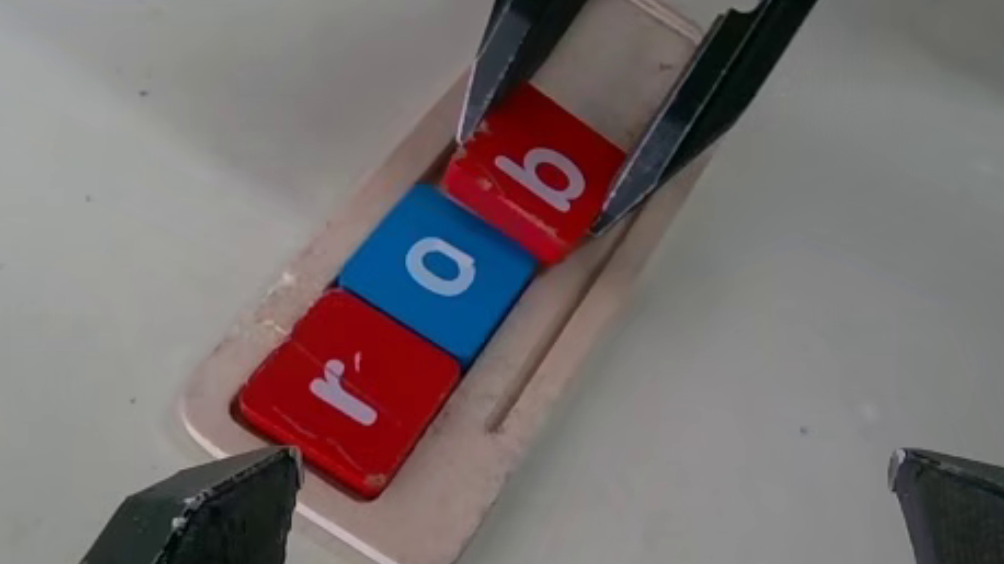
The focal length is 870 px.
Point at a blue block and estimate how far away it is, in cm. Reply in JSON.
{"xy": [435, 268], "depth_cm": 17.3}
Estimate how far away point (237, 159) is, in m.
0.185
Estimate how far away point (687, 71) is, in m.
0.179
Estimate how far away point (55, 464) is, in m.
0.152
